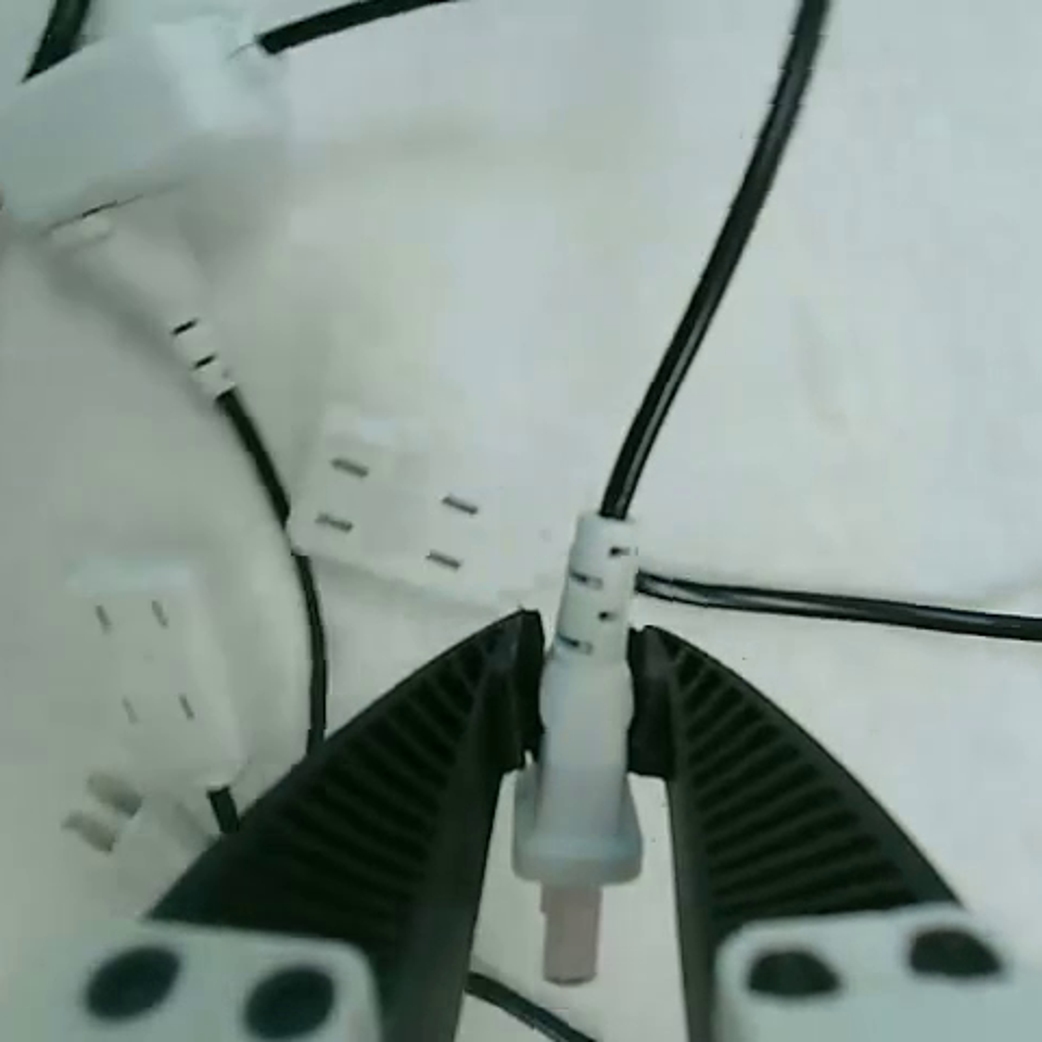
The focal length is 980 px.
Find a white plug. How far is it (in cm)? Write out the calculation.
Location: (148, 613)
Opposite edges: (129, 563), (203, 788)
Span in pixels = √((203 - 129)² + (788 - 563)²) = 237 px
Actual span ≈ 5.9 cm
Distance = focal length · actual span / span in pixels = 980 · 5.9 / 237 = 24.4 cm
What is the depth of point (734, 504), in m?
0.207
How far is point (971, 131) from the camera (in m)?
0.181
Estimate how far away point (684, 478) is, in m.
0.206
